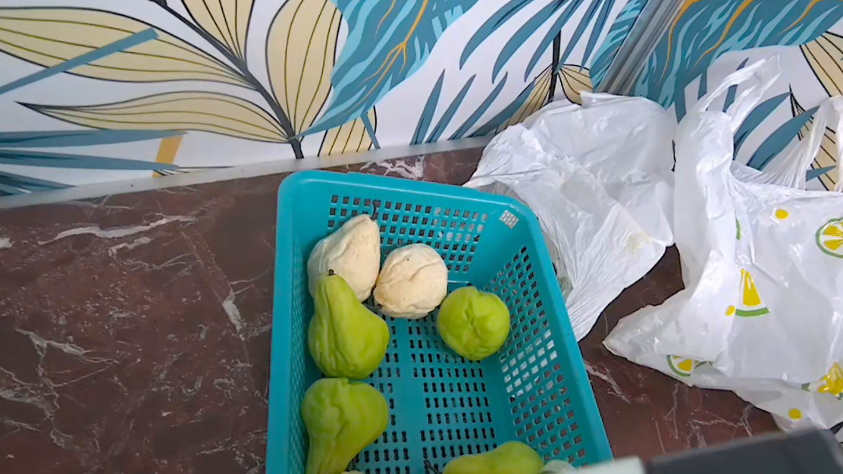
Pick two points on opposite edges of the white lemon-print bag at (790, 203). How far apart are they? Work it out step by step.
True span: about 36.7 cm
Edge pixels: (728, 389), (824, 102)
Span in pixels = sqrt((824 - 728)^2 + (389 - 102)^2) = 303 px
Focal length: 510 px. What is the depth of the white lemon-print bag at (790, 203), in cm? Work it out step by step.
Depth = focal length * true span / span in pixels = 510 * 36.7 / 303 = 61.8 cm
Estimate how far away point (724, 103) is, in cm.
73.9
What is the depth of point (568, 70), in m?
0.808
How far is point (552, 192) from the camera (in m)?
0.591
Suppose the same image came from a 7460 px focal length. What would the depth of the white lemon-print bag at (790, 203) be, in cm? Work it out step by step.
Depth = focal length * true span / span in pixels = 7460 * 36.7 / 303 = 903.6 cm
